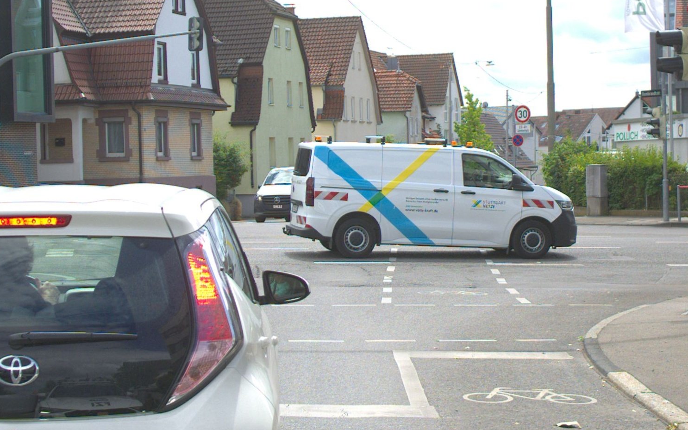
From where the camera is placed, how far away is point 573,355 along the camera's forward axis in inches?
533

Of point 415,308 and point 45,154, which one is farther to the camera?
point 45,154

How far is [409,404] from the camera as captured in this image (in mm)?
10408

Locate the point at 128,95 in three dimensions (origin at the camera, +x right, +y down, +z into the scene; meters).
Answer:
(-8.44, -4.65, 61.78)

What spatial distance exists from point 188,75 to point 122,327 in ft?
198

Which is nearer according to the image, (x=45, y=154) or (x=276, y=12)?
(x=45, y=154)

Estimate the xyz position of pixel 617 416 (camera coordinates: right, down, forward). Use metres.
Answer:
(1.75, 1.28, 10.19)

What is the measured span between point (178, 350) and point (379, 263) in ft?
68.8

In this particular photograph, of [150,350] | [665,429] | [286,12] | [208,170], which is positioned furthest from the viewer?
[286,12]

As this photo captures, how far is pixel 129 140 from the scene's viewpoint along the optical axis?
6260cm

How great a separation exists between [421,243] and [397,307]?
889cm

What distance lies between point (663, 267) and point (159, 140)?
37.9 metres

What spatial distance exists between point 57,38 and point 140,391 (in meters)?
50.3

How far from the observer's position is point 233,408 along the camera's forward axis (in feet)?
16.1

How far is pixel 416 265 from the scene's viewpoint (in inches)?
1011

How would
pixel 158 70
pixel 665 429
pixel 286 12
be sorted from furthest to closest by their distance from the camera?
1. pixel 286 12
2. pixel 158 70
3. pixel 665 429

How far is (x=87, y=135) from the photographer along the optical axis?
2402 inches

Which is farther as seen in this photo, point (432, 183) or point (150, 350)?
point (432, 183)

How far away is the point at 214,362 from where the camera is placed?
196 inches

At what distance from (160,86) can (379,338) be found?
47888mm

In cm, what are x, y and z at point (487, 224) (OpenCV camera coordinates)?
(245, 17, 2716)

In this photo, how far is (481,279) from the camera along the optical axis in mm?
23060

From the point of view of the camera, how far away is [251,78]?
247 ft
